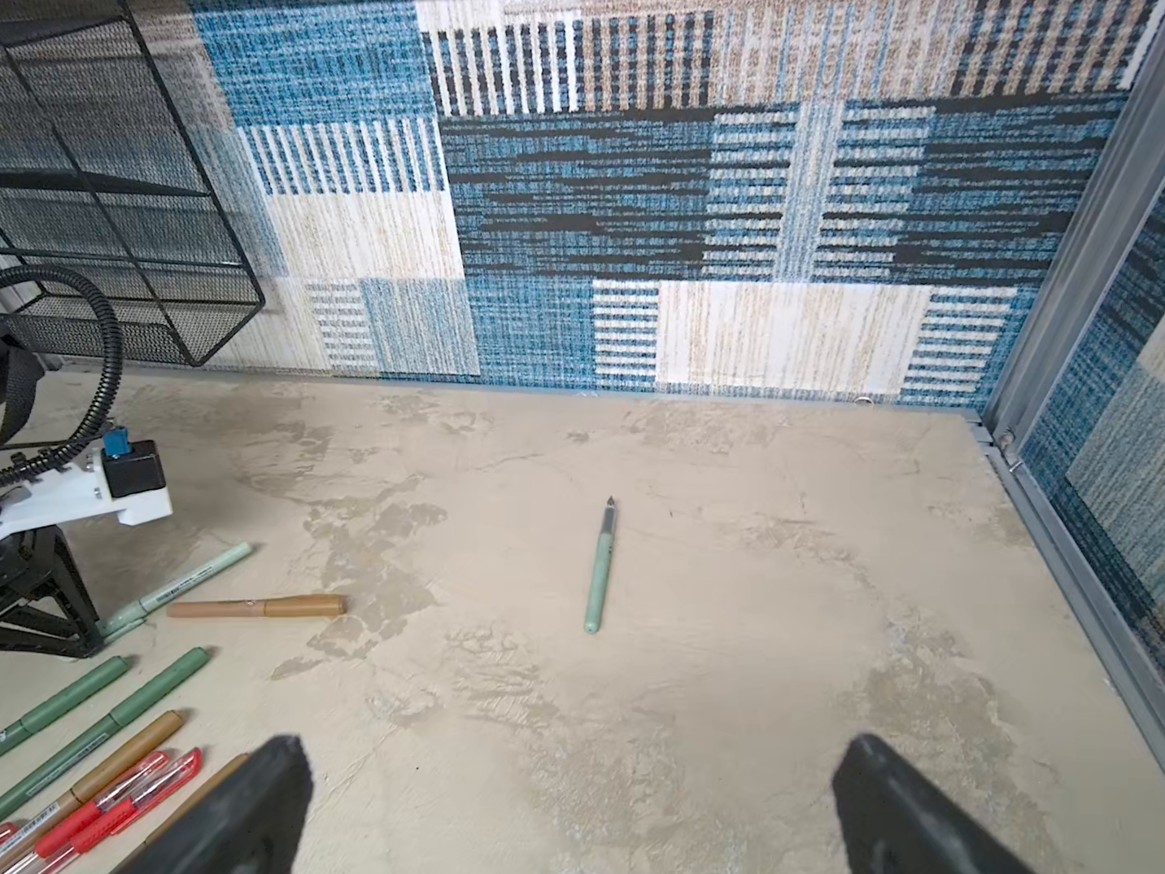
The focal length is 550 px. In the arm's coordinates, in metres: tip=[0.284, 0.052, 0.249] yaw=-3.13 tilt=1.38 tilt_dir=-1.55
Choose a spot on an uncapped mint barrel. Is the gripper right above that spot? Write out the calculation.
Uncapped mint barrel: pixel (601, 572)
Spot straight below the gripper: below the image
Gap right in the image ≈ 0.011 m
Gap up in the image ≈ 0.241 m
Image right, in the arm's axes = (cos(yaw), sin(yaw)) = (cos(-3.13), sin(-3.13)) = (-1.000, -0.012)
Image up, in the arm's axes = (-sin(yaw), cos(yaw)) = (0.012, -1.000)
Move = gap right × image right + gap up × image up = 0.011 × (-1.000, -0.012) + 0.241 × (0.012, -1.000) = (-0.008, -0.241) m
New position = tip + move = (0.284, 0.052) + (-0.008, -0.241) = (0.276, -0.189) m
Distance to move = √((-0.008)² + (-0.241)²) = 0.241 m
Lined up (within 0.02 m)? 0.241 ≥ 0.02, so no
